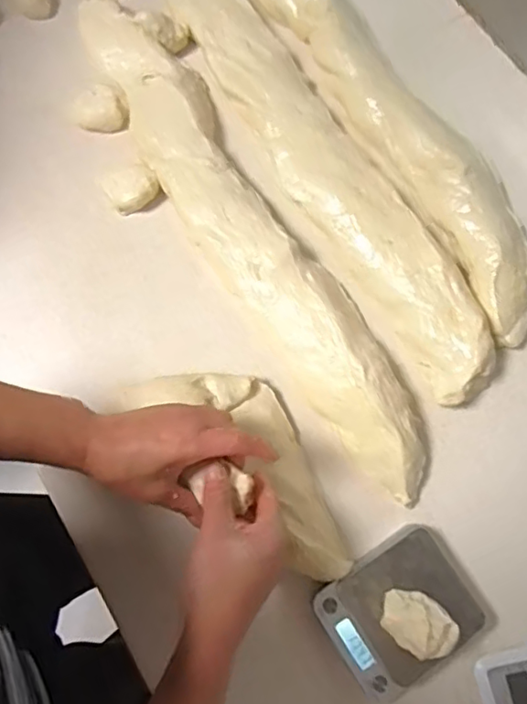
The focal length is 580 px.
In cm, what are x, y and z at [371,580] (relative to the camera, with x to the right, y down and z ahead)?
(9.8, 20.7, 53.4)

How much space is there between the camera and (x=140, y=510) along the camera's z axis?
23.86 inches

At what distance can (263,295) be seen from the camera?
0.606 meters

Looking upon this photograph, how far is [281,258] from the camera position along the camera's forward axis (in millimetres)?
603

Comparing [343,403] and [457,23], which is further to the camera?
[457,23]

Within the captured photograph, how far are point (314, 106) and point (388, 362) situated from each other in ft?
1.010

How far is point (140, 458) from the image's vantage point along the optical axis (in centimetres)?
44.2

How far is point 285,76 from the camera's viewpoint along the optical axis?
2.227ft

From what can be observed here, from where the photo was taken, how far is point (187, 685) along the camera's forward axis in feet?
1.218

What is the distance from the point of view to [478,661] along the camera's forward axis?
53.6 cm

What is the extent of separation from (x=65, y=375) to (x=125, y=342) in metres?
0.070

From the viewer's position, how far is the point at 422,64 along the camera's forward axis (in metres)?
0.804

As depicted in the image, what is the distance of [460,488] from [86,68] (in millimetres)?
643

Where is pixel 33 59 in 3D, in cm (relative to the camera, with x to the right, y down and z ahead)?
(-28.7, -36.4, 72.2)

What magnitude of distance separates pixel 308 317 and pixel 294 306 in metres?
0.019

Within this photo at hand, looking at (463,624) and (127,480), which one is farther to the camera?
(463,624)

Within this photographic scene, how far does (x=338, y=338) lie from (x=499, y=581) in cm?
28.2

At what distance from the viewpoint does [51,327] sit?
61.4 centimetres

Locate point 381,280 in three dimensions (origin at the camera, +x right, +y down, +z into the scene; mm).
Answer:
(124, -76, 616)

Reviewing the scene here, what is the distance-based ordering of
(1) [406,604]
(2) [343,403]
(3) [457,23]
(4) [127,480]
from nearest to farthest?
(4) [127,480] → (1) [406,604] → (2) [343,403] → (3) [457,23]

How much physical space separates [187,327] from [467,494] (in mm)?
337

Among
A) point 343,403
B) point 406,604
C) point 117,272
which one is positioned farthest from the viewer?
point 117,272

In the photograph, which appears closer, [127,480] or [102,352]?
[127,480]
